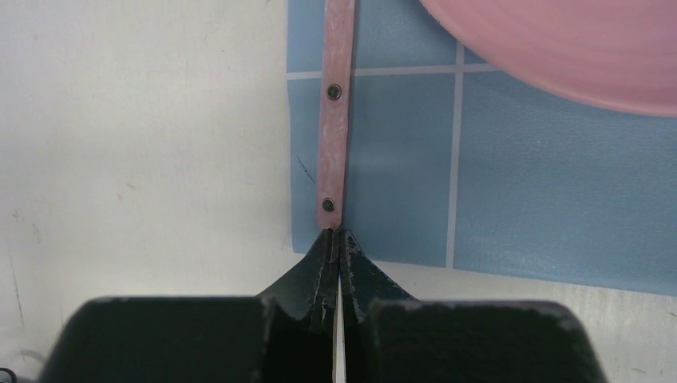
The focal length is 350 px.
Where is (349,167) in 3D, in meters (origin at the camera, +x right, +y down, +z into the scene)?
(0.003, -0.011, 0.148)

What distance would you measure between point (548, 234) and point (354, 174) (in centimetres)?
7.8

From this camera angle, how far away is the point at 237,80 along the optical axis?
0.526 ft

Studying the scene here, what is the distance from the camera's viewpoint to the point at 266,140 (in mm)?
161

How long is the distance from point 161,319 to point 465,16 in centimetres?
11.6

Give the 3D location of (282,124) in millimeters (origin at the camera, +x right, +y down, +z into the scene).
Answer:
(-28, -31, 157)

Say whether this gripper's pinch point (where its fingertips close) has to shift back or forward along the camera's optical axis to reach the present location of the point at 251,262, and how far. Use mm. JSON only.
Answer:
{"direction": "forward", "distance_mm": 24}

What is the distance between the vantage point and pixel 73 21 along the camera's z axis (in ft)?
0.600

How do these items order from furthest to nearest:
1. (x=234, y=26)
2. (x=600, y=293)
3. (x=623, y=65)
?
(x=234, y=26) → (x=600, y=293) → (x=623, y=65)

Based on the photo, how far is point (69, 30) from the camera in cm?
18.5

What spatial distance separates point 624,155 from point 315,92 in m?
0.117

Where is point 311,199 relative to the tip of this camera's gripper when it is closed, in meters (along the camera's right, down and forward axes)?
(-0.012, -0.016, 0.005)

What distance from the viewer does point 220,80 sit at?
16.3 cm

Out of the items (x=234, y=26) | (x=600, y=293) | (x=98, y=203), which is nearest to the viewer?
(x=600, y=293)

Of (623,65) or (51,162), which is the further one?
(51,162)

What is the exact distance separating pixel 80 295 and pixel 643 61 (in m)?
0.299

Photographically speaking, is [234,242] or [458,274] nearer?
[458,274]

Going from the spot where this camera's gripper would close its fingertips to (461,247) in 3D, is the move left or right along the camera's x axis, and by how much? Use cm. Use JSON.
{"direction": "right", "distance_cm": 4.9}

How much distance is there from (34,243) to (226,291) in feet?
0.473

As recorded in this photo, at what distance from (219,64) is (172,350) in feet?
0.515

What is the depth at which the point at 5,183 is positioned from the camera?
21.9 centimetres

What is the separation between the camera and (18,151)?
21.1 cm

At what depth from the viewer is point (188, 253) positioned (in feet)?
0.605

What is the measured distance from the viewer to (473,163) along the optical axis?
134mm

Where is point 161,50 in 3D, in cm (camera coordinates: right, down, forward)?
(-9.0, -7.1, 17.0)

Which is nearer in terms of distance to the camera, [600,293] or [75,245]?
[600,293]

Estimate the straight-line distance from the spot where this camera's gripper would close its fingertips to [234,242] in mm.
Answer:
59
